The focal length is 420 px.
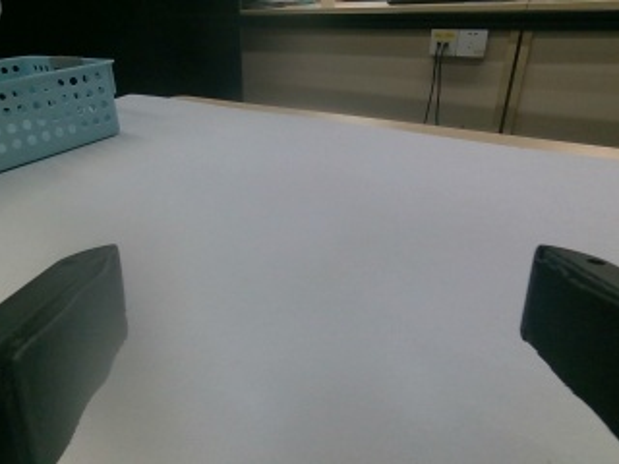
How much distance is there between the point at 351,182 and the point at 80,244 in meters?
0.211

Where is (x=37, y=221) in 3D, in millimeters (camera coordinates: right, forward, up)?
(-207, 308, 8)

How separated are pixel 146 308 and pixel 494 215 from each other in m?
0.234

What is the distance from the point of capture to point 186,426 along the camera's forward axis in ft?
0.528

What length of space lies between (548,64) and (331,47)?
708 mm

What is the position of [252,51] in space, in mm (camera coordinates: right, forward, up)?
(-235, 1703, 740)

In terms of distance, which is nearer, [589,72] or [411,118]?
[589,72]

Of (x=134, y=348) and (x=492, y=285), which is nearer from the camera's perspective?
(x=134, y=348)

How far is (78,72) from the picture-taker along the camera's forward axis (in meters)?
0.427

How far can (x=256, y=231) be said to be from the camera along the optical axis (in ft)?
0.944

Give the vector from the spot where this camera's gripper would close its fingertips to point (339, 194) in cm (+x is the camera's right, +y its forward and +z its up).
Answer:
(2.1, 22.1, 3.6)

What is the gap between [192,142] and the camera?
1.487 ft

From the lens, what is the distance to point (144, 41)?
40.80 inches

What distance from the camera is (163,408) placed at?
168mm

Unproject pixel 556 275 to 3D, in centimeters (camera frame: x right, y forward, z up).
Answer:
(4.9, 8.6, -0.9)

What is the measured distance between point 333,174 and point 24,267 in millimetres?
241

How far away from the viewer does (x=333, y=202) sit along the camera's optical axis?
321mm

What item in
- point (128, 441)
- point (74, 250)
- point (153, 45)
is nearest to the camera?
point (128, 441)

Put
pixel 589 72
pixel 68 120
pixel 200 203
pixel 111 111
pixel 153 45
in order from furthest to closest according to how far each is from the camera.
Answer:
1. pixel 589 72
2. pixel 153 45
3. pixel 111 111
4. pixel 68 120
5. pixel 200 203

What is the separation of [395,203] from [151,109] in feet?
1.381

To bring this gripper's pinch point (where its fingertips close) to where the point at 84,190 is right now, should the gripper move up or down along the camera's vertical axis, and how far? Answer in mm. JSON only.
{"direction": "up", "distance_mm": 43}

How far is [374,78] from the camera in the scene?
1.540 m

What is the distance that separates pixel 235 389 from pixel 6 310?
12.9 cm

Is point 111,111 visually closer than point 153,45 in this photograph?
Yes

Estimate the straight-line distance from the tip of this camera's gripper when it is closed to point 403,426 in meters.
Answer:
0.089

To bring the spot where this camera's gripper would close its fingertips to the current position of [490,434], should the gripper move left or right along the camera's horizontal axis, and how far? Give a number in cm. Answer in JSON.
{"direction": "right", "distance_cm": 6.4}

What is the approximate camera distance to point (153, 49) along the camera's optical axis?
1.069 metres
